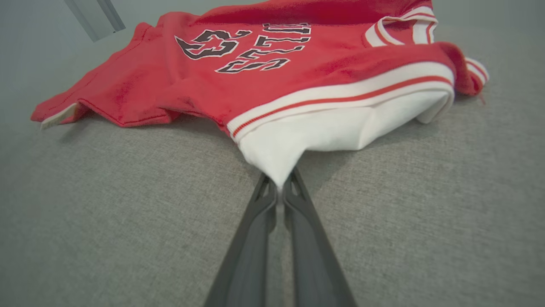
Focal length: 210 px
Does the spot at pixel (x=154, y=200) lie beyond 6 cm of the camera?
yes
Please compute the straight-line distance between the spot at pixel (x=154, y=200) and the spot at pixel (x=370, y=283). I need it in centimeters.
12.8 cm
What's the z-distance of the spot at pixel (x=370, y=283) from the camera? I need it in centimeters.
9.0 cm
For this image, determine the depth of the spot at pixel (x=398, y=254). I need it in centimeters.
9.4 cm
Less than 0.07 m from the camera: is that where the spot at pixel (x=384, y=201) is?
no
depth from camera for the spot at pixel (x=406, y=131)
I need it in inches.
5.2 in
